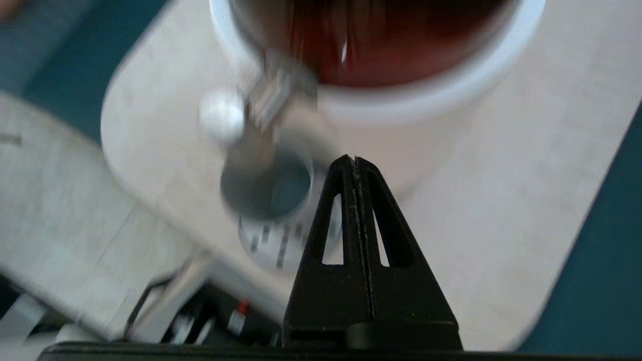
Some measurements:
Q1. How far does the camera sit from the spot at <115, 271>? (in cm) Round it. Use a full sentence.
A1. Seen from the camera, the spot at <115, 271> lies at a depth of 127 centimeters.

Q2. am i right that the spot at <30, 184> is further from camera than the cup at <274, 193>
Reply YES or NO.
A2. YES.

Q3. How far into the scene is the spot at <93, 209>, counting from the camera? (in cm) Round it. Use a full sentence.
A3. Along the camera's viewing axis, the spot at <93, 209> is 135 centimeters out.

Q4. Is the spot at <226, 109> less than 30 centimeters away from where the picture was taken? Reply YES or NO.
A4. YES.

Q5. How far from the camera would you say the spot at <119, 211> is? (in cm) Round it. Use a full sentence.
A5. The camera is separated from the spot at <119, 211> by 133 centimeters.

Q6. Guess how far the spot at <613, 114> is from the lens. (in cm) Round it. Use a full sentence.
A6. The distance between the lens and the spot at <613, 114> is 36 centimeters.

